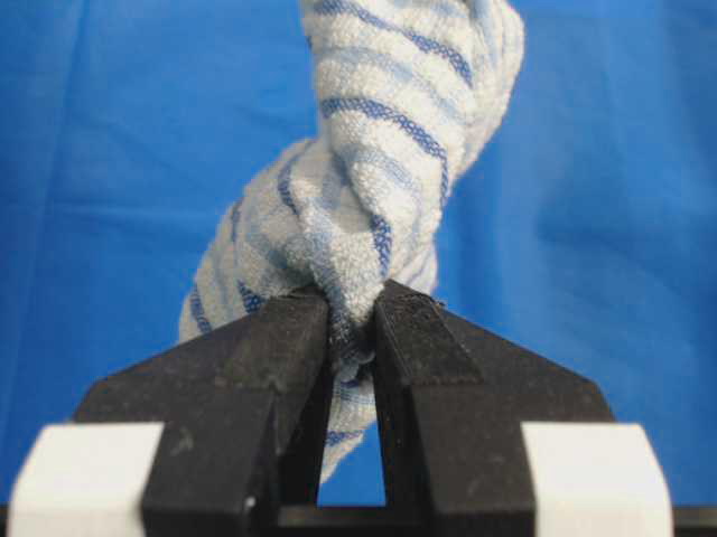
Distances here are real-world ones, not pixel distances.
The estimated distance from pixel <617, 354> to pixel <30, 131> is 48.7 cm.
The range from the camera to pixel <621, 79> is 55.0 cm.
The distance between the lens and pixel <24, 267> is 46.1 cm.
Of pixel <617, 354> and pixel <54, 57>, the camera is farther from pixel <54, 57>.
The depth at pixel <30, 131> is 50.1 cm.
